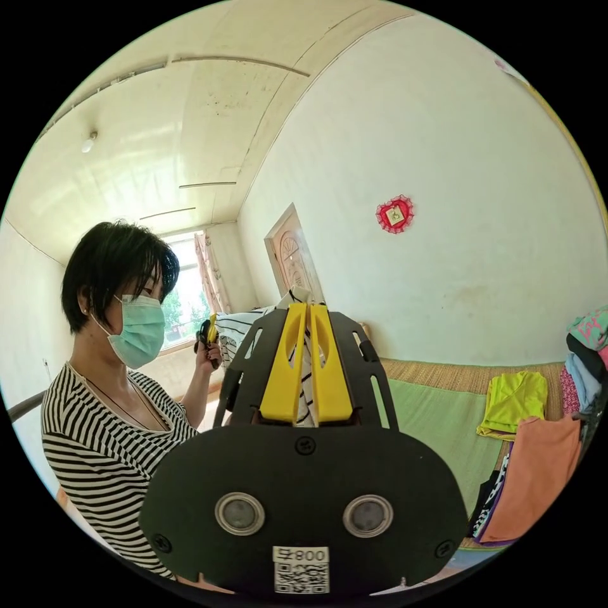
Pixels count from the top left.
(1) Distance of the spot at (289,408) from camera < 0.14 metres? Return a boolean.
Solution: true
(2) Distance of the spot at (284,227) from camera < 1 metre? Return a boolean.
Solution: false
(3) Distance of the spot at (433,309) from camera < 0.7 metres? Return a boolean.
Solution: false
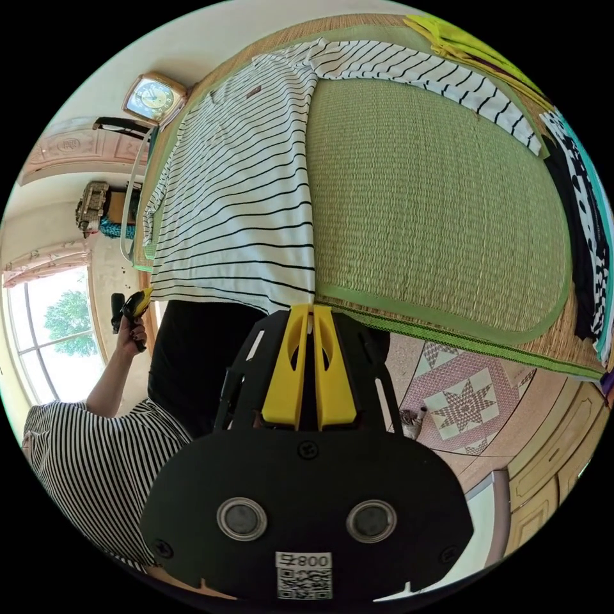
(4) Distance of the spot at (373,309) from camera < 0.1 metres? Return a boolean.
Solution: false
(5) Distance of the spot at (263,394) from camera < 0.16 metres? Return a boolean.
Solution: true
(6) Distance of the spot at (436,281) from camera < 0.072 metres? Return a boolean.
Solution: false
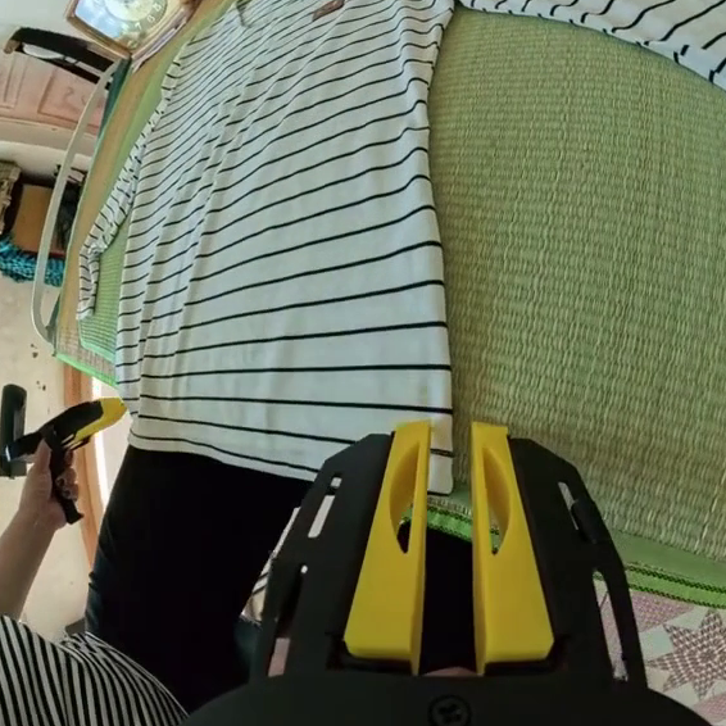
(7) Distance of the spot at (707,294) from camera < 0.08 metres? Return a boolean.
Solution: false
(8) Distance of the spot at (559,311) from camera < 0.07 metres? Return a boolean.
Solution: false
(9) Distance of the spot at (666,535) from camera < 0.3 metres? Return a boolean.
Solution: true
